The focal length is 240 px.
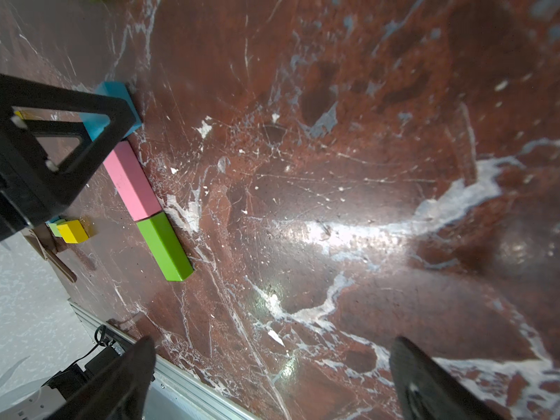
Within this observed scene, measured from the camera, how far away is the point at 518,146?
0.08 meters

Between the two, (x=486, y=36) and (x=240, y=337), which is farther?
(x=240, y=337)

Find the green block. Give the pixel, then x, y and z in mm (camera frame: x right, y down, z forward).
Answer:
(164, 247), at (-101, 31, 203)

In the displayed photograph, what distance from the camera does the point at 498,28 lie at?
2.90 inches

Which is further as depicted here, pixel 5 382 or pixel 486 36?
pixel 5 382

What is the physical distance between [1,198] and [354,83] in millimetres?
166

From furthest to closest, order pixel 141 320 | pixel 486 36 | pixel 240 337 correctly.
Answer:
pixel 141 320, pixel 240 337, pixel 486 36

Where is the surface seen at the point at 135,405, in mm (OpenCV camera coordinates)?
(-50, 63, 80)

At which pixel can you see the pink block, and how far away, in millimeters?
[131,182], 190 millimeters

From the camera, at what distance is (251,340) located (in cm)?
21.9

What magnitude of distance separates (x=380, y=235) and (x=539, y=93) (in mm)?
69

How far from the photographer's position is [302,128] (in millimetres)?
115

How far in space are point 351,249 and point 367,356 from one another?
7.5cm

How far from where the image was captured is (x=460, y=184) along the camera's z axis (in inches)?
3.69

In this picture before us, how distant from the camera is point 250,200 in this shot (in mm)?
151

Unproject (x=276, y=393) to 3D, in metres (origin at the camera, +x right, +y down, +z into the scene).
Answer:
(-0.004, 0.172, 0.236)

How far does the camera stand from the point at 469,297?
0.356ft

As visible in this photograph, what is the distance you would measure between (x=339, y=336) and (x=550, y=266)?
4.31 inches

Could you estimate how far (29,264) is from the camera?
594 mm
